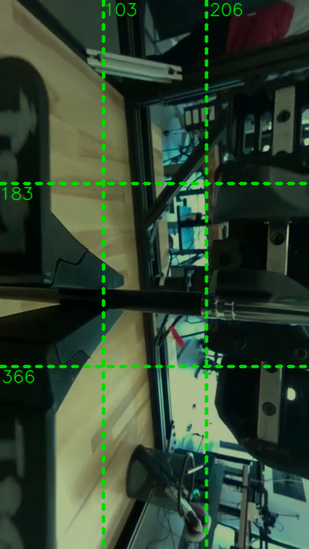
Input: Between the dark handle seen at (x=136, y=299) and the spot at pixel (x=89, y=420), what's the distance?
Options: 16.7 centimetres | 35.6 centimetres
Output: 35.6 centimetres
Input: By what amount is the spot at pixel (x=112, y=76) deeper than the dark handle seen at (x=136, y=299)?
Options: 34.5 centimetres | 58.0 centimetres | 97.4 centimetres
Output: 34.5 centimetres
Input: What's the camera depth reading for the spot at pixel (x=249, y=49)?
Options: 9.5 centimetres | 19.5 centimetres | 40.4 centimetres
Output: 40.4 centimetres
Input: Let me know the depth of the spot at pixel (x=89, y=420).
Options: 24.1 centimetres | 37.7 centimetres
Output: 37.7 centimetres
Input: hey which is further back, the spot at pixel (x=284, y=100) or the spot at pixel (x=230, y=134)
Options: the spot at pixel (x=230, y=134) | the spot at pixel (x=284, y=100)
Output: the spot at pixel (x=230, y=134)
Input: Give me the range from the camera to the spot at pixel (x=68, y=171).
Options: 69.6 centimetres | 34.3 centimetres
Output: 34.3 centimetres
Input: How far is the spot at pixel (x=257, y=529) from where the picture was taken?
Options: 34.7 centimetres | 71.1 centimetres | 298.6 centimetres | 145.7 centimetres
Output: 298.6 centimetres
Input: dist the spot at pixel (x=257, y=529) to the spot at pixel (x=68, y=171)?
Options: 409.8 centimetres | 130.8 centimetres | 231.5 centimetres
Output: 409.8 centimetres
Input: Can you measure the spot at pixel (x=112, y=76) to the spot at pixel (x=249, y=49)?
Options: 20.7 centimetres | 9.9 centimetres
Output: 20.7 centimetres
